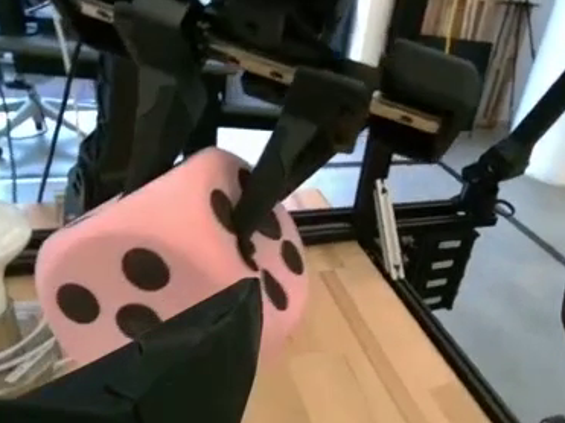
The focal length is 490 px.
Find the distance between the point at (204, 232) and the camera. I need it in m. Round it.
About 0.19 meters.
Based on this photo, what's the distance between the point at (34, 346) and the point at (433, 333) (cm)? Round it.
Estimated: 45 centimeters.
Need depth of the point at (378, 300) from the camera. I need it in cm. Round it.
Roughly 68 centimeters from the viewpoint.
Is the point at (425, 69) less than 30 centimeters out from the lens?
yep
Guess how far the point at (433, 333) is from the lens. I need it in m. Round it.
The point at (433, 333) sits about 0.62 meters away.
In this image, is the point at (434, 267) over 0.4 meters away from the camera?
yep
